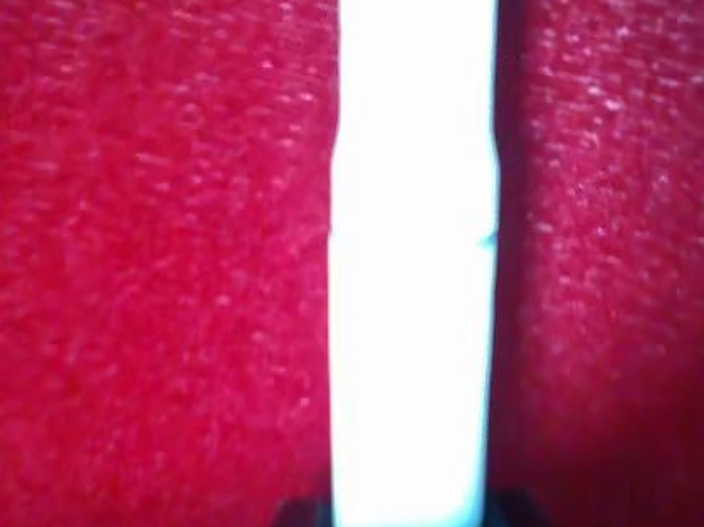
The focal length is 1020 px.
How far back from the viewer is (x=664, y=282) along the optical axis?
120 mm

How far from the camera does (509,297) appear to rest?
0.393 ft

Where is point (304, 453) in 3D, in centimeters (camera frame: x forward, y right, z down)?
(12.2, -0.6, 2.3)

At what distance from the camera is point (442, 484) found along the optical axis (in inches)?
4.20

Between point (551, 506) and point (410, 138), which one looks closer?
point (410, 138)

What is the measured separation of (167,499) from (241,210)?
0.121 feet

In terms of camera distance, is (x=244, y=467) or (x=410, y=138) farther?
(x=244, y=467)

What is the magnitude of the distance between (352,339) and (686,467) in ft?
0.156

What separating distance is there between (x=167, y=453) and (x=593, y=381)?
52mm

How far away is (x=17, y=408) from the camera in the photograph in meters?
0.123

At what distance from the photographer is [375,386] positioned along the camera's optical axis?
10.6 centimetres

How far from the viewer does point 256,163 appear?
0.384 feet

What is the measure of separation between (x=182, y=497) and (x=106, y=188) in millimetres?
38

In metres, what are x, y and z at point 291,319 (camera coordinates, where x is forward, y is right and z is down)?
(0.120, -0.007, 0.007)

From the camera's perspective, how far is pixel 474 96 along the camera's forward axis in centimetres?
10.2

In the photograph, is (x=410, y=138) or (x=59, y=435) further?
(x=59, y=435)

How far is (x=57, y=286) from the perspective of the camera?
0.393 feet

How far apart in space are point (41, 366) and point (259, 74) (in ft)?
0.142

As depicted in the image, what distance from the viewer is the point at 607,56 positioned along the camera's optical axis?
0.378 ft

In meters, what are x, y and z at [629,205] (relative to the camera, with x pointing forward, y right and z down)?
(0.118, 0.032, -0.007)

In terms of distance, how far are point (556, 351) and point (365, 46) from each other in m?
0.044
